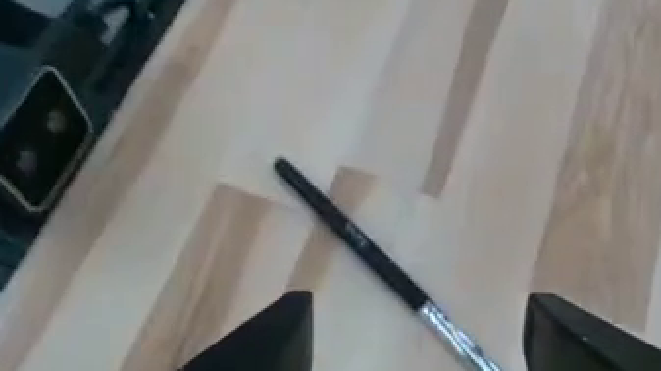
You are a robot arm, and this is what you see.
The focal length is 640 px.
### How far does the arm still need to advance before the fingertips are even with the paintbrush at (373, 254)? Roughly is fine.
About 0.13 meters.

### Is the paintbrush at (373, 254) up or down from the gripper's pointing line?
Down.

